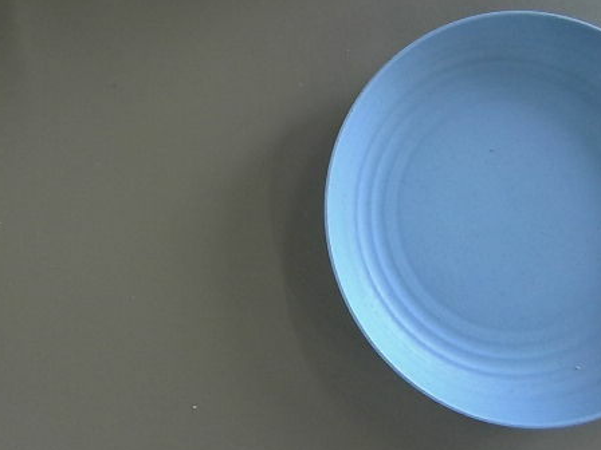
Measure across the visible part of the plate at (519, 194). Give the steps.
True size ~ 22.6 cm
Edges: (519, 12), (519, 426)
Size in pixels = 426 - 12 = 414 px
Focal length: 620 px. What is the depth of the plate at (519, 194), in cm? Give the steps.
Distance from the camera = focal length * true size / size in pixels = 620 * 22.6 / 414 = 33.8 cm
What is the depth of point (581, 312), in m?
0.356
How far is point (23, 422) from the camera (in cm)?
33.7
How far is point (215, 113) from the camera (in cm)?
36.4
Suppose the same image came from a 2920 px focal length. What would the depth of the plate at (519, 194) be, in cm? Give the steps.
Distance from the camera = focal length * true size / size in pixels = 2920 * 22.6 / 414 = 159.4 cm
